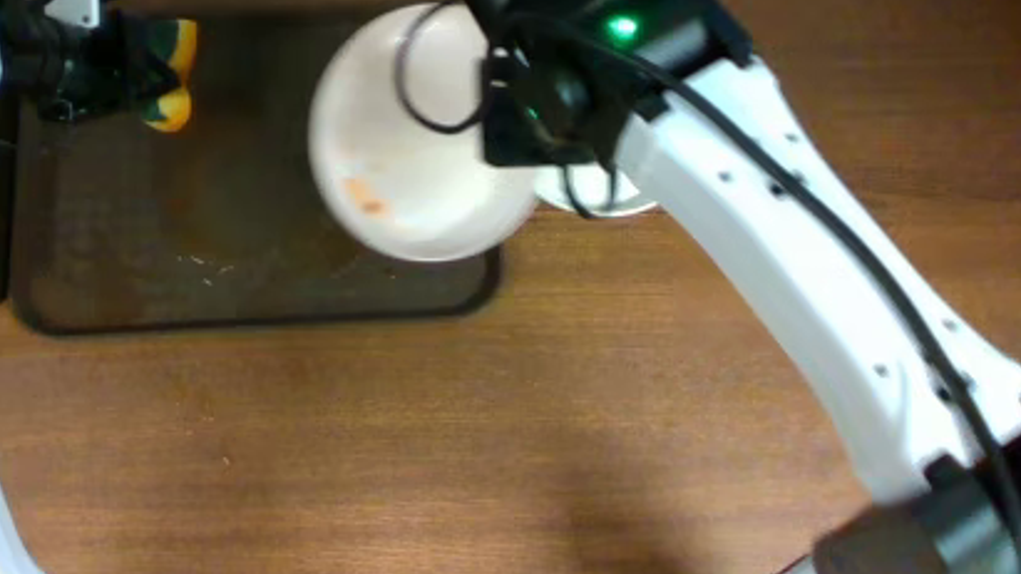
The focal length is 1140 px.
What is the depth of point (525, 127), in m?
0.680
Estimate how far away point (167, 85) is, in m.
0.925
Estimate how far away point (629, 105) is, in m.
0.482
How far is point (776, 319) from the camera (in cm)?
47.5
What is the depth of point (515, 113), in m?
0.681
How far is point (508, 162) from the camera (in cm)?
68.0
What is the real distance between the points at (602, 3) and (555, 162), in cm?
18.4
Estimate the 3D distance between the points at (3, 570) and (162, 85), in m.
0.410
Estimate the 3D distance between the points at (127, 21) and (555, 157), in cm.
34.3
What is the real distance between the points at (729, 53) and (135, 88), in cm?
46.6
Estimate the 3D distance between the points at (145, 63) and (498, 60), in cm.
33.7
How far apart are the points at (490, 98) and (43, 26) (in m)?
0.330
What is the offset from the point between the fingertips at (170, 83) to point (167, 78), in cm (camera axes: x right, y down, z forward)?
-0.1, -0.3, -0.8
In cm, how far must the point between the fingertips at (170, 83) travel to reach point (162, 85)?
1.8
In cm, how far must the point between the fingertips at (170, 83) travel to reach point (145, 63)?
3.6
